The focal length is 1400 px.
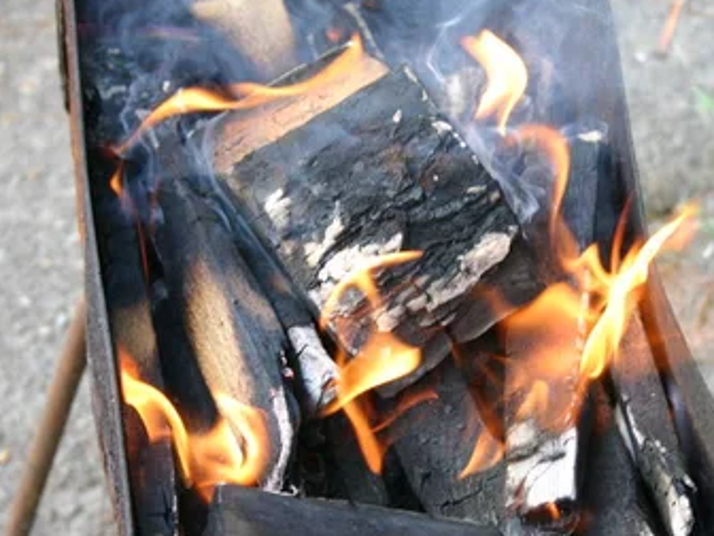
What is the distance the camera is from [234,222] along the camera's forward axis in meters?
1.94

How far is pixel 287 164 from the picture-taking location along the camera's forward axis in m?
1.85

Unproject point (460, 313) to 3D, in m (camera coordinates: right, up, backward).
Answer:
(0.13, -0.06, -1.83)

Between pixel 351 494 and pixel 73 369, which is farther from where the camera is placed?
pixel 73 369

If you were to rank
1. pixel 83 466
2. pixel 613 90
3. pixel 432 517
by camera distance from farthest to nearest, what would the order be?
pixel 83 466
pixel 613 90
pixel 432 517

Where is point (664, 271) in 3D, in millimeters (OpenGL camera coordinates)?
(712, -7, -3231)

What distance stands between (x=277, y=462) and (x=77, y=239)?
178cm

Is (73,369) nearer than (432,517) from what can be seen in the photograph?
No

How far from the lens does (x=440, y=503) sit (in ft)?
5.70

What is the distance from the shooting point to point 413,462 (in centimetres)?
177

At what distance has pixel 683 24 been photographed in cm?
383

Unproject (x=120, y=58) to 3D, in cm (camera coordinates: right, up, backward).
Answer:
(-37, 33, -223)

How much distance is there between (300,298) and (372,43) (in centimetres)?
53

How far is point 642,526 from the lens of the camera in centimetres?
165

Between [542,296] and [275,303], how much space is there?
355mm

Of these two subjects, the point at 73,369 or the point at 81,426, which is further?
the point at 81,426

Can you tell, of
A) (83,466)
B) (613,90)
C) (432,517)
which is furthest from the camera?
(83,466)

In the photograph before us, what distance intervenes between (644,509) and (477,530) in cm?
23

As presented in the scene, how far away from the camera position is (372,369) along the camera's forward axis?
177 cm

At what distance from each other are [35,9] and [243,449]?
2.53 m

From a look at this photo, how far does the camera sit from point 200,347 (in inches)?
71.9

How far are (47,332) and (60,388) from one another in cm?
79

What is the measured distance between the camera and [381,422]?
181 centimetres
